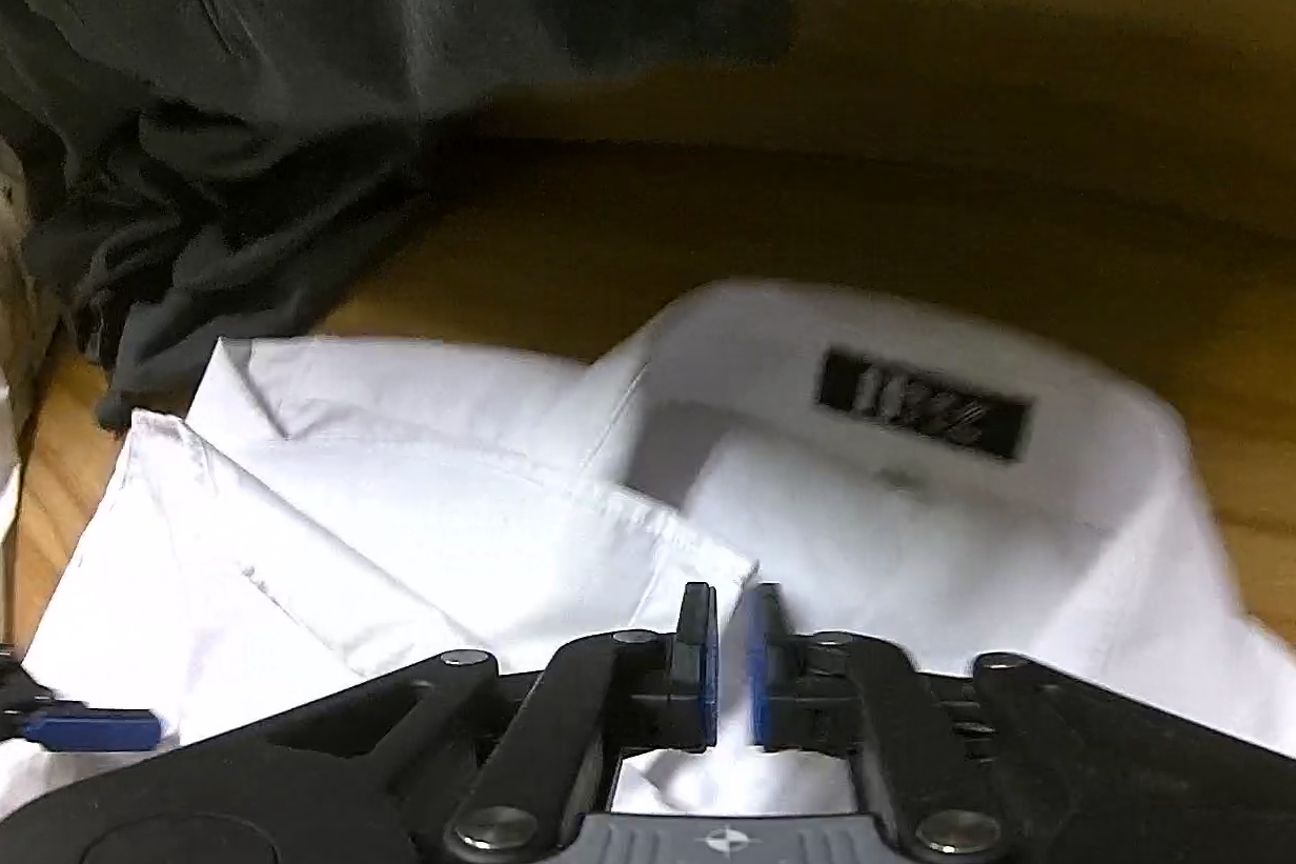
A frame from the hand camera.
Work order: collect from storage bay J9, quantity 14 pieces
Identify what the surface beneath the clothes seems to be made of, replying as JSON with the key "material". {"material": "wood"}
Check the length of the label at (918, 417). 5.3 centimetres
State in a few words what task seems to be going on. Robotic gripper handling or folding clothing
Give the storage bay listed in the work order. The storage bay listed is J9.
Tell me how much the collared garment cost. Can't tell from the photo
